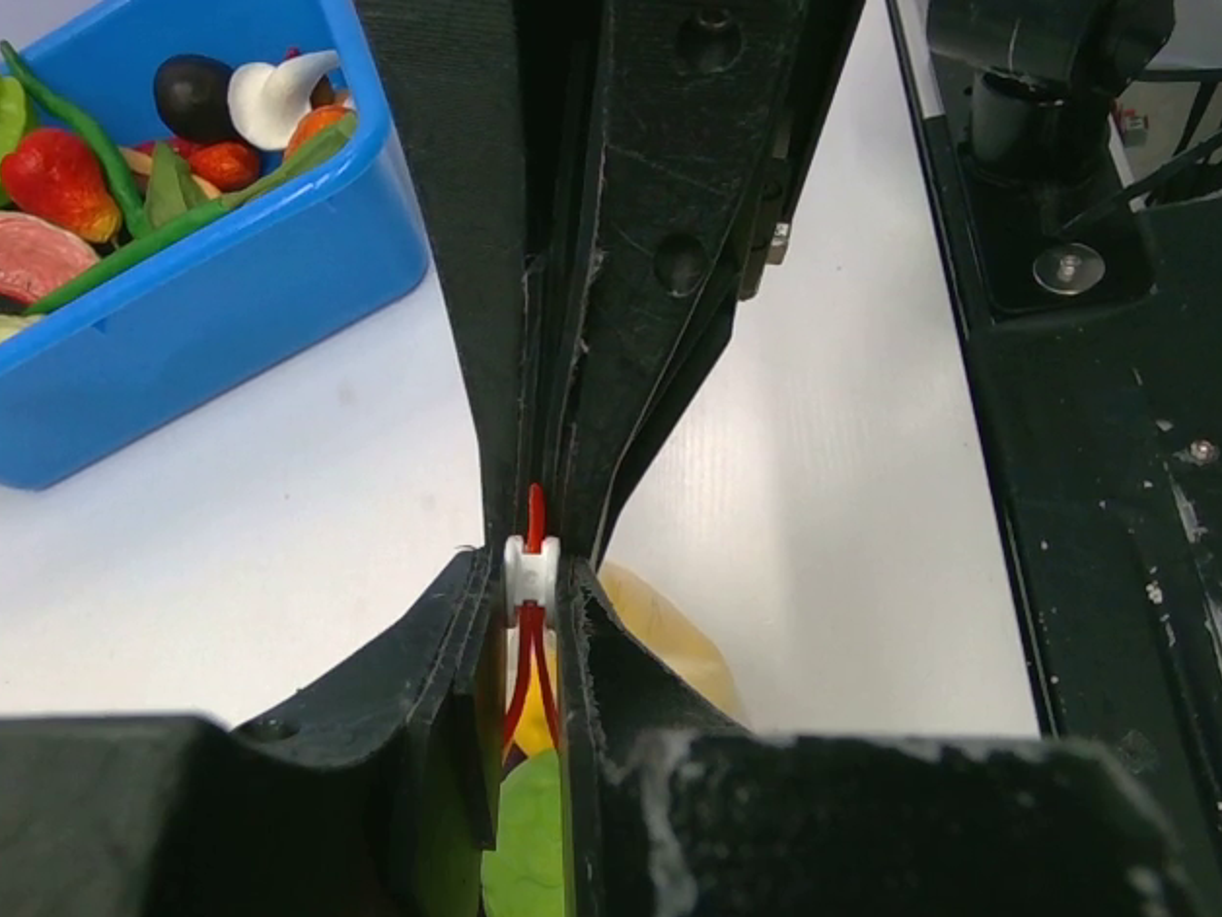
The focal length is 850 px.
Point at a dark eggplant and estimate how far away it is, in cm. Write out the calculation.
Position in the image: (187, 82)
Edge pixels: (157, 103), (226, 96)
Size in the image = √((226 - 157)² + (103 - 96)²) = 69 px
Physical size ≈ 5.1 cm
Depth = focal length · physical size / size in the image = 850 · 5.1 / 69 = 62.8 cm
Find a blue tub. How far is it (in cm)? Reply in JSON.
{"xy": [308, 257], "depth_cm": 47.6}
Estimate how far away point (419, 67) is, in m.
0.111
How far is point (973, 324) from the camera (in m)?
0.414
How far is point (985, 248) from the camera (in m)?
0.425
